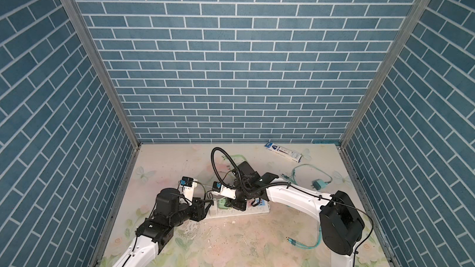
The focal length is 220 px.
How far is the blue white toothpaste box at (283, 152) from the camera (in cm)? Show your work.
Actual span ≈ 20.8 cm
Opposite edges: (265, 145), (301, 159)
Span in pixels = sqrt((301 - 265)^2 + (159 - 145)^2) = 39 px
Distance from the camera = focal length * actual span / span in pixels = 220 * 20.8 / 39 = 117.3 cm
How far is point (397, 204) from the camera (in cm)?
86.8
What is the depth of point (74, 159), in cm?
78.6
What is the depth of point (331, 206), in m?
0.55
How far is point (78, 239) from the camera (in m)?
0.80
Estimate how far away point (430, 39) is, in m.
0.74
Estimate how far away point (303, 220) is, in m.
0.94
